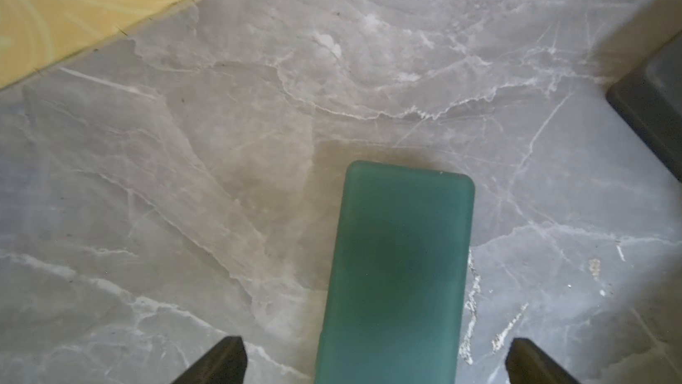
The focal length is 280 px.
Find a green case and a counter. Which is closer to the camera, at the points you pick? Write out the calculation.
Green case: pixel (397, 299), depth ~ 14.1 cm
Counter: pixel (186, 169), depth ~ 18.2 cm
Compare the depths: 14.1 < 18.2
Closer: green case
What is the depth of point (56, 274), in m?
0.180
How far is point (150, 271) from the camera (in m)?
0.176
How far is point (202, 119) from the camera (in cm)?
18.6
